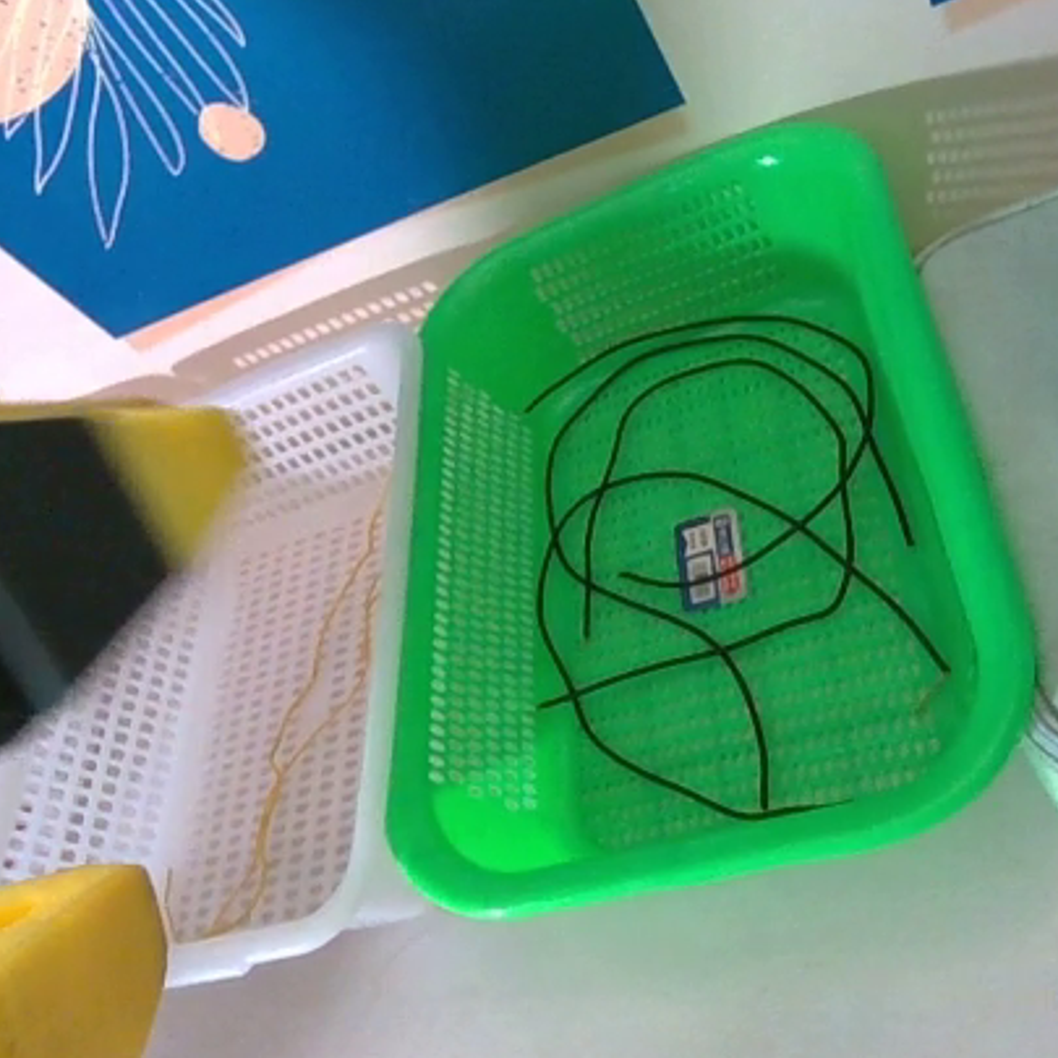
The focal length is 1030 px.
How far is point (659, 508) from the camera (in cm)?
56.0
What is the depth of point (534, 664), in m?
0.53
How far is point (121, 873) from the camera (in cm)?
9.0
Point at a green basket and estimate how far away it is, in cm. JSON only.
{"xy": [764, 719], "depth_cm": 47.1}
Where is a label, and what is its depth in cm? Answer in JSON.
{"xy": [711, 576], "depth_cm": 51.7}
